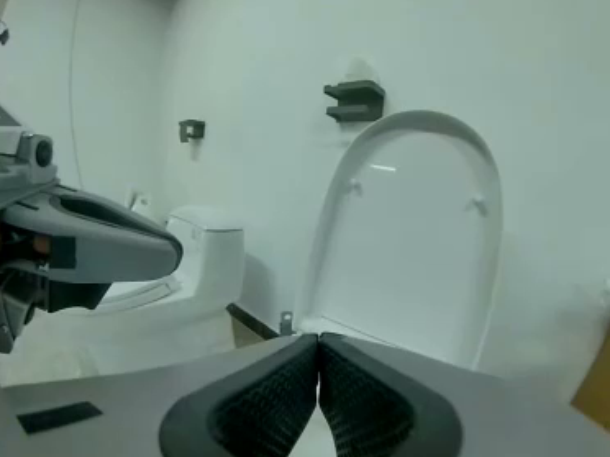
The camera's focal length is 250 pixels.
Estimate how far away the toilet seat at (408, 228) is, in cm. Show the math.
Actual size ≈ 37.4 cm
Edge pixels: (322, 209), (500, 250)
Apparent size = √((500 - 322)² + (250 - 209)²) = 183 px
Distance = focal length · actual size / apparent size = 250 · 37.4 / 183 = 51.1 cm
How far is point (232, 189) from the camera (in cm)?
130.7
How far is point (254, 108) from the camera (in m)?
1.197
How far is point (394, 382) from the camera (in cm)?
6.3
